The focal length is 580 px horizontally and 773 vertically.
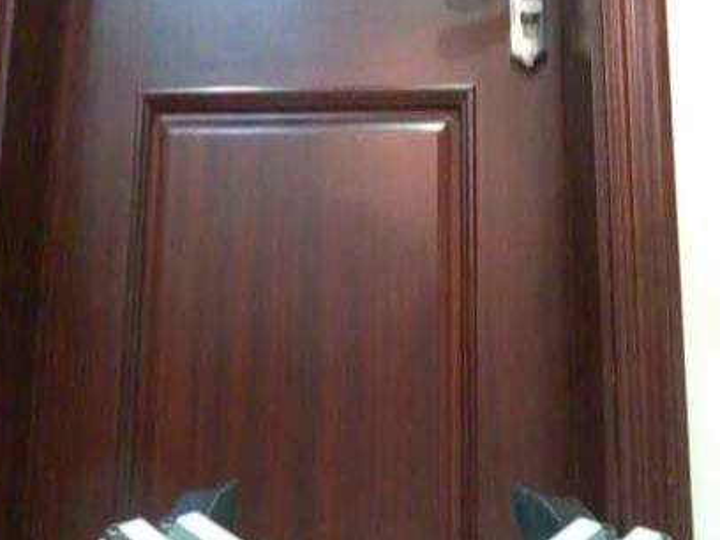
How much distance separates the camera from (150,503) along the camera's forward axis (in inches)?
27.16

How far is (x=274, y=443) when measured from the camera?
69.8 centimetres

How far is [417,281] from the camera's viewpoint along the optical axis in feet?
2.375

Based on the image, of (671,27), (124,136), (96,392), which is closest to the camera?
(671,27)

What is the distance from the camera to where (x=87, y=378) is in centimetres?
71.6

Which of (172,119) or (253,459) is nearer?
(253,459)

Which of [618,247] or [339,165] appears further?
[339,165]

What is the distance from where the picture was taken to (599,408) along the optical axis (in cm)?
61.0

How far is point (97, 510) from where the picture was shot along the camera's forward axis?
27.15 inches

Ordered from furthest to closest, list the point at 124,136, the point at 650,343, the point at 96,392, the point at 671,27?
1. the point at 124,136
2. the point at 96,392
3. the point at 671,27
4. the point at 650,343

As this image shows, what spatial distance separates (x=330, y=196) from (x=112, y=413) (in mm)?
347

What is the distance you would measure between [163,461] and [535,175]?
0.543 m

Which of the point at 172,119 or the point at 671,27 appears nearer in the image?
the point at 671,27

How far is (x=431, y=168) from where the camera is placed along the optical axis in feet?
2.452

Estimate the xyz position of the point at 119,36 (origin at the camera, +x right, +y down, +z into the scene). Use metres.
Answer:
(-0.332, -0.241, 0.792)

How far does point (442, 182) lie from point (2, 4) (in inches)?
22.01

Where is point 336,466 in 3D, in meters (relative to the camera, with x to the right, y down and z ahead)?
(-0.029, 0.181, 0.692)

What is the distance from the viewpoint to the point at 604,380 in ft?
1.978

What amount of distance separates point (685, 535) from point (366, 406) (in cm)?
35.0

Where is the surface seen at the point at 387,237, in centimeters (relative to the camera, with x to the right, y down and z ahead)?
(3.5, -3.1, 73.5)

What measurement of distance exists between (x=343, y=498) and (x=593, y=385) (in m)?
0.305

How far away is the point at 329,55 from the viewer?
77.8 cm

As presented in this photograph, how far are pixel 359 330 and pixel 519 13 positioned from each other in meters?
0.376
